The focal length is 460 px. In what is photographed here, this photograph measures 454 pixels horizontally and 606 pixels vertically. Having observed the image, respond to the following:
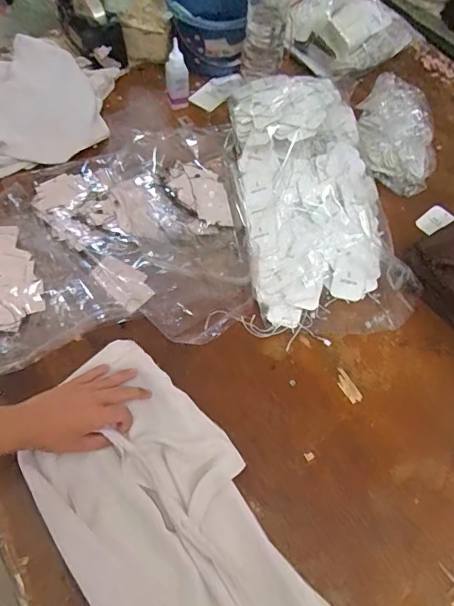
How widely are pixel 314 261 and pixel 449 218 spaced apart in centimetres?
30.3

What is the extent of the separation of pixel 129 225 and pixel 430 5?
204.7 centimetres

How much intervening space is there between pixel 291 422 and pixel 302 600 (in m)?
0.208

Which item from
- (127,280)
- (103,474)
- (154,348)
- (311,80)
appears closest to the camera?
(103,474)

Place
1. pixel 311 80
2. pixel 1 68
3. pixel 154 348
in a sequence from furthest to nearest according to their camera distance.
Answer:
1. pixel 1 68
2. pixel 311 80
3. pixel 154 348

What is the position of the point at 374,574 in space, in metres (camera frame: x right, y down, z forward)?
(0.176, 0.324, 0.545)

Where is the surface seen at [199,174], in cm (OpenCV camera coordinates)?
(-5.0, -23.1, 82.3)

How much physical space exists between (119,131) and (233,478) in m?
0.653

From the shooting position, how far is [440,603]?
537mm

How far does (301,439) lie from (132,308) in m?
0.311

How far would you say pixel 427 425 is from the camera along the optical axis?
645mm

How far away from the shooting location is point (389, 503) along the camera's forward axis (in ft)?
1.917

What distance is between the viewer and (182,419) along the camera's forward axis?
59.1 centimetres

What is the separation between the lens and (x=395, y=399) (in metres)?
0.662

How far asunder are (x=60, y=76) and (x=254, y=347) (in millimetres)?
658

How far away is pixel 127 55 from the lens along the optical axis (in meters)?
0.939

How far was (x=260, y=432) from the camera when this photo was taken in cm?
62.6

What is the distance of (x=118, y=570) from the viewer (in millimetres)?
528

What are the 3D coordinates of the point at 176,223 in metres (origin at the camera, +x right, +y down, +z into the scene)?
(-0.086, -0.136, 0.776)

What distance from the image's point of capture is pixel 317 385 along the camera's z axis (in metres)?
0.664

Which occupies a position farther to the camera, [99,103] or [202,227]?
[99,103]

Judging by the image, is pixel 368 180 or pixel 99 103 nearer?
pixel 368 180

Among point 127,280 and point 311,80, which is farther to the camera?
point 311,80
